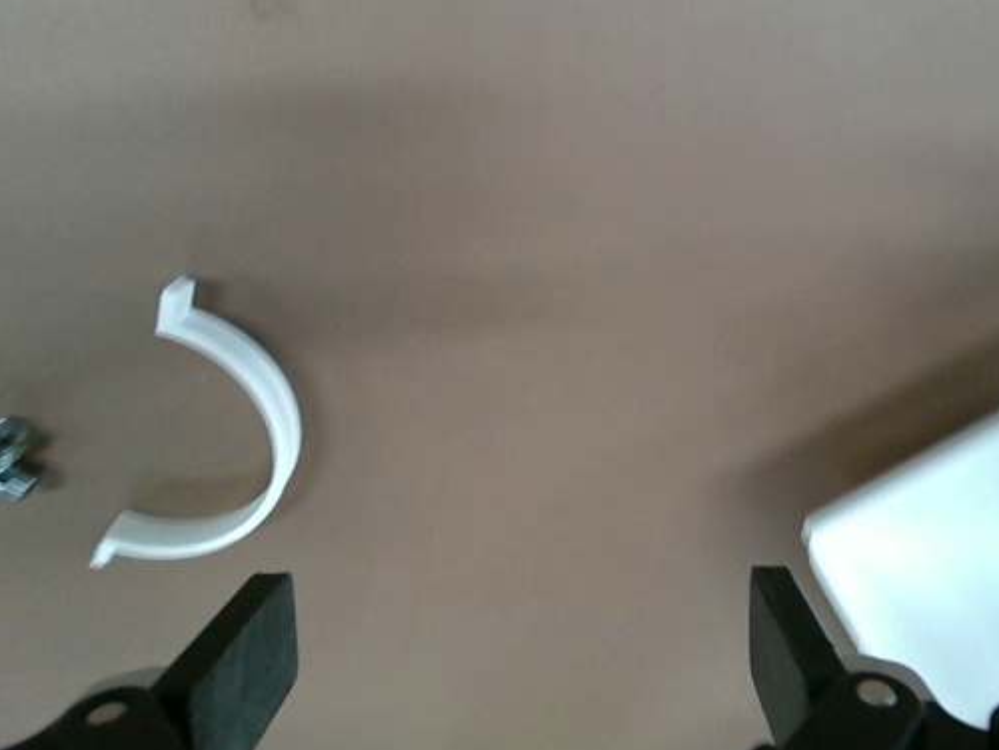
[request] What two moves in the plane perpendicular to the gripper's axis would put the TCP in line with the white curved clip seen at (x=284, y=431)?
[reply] 0.163 metres left, 0.044 metres down
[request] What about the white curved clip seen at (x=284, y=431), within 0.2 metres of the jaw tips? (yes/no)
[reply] No
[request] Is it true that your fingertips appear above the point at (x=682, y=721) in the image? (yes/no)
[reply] Yes
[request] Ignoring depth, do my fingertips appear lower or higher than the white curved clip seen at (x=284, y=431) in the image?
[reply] Lower
